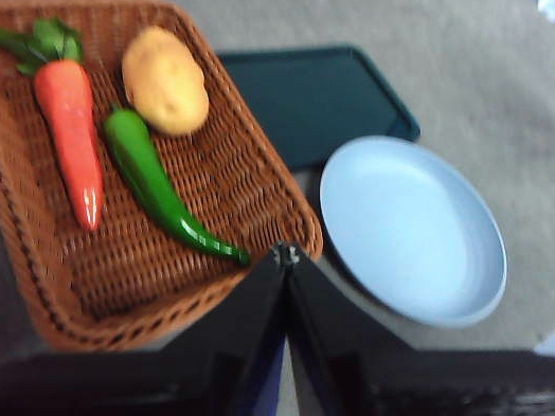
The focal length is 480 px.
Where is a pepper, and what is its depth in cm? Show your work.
Position in the image: (156, 185)
Opposite edges: (106, 119), (214, 254)
Size in pixels = √((214 - 106)² + (254 - 119)²) = 173 px
Physical size ≈ 13.4 cm
Distance from the camera = focal length × physical size / size in pixels = 480 × 13.4 / 173 = 37.2 cm
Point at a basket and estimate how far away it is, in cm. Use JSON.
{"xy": [2, 173], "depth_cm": 30.1}
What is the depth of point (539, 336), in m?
0.46
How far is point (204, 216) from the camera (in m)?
0.39
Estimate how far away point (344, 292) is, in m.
0.41
